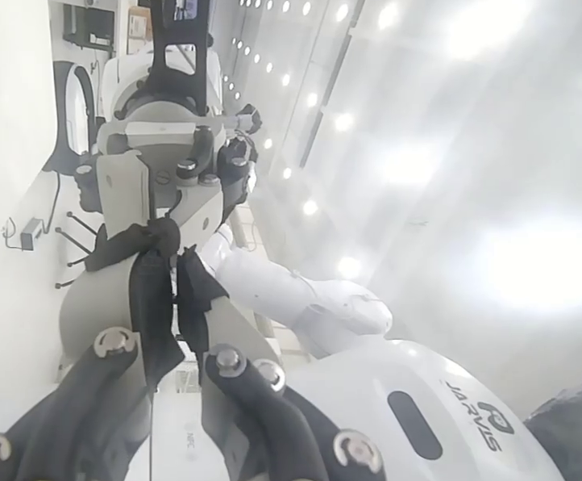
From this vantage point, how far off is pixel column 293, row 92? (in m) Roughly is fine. It's roughly 6.46 m from the lens.
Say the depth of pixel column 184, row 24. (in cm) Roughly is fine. Somewhere near 20 cm.
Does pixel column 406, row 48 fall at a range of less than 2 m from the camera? No
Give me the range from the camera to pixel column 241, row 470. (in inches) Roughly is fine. Depth: 3 in.
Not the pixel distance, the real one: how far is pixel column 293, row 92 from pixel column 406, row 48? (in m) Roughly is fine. Close to 1.84 m.
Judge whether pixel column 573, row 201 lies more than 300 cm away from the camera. Yes
